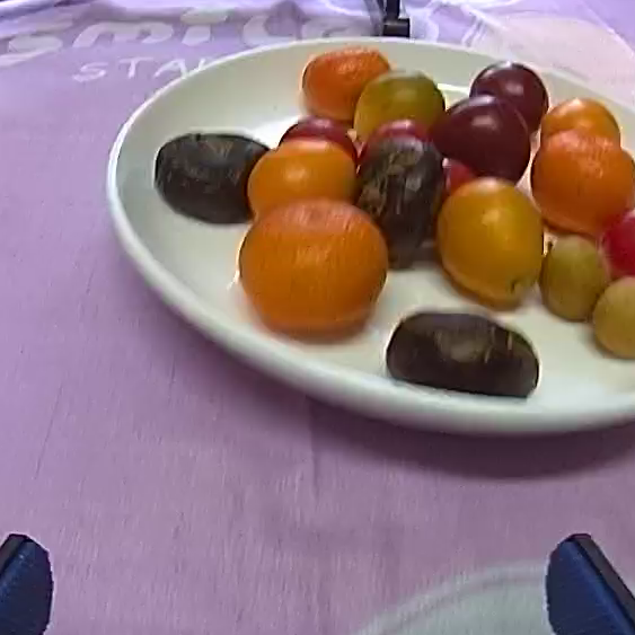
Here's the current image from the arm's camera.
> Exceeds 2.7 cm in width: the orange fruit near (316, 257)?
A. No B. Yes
B. Yes
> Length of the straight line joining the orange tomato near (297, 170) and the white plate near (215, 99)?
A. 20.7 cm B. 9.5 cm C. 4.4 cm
B. 9.5 cm
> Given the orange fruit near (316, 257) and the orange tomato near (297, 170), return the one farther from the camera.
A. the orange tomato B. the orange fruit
A. the orange tomato
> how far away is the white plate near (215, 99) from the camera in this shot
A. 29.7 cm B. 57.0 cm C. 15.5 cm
A. 29.7 cm
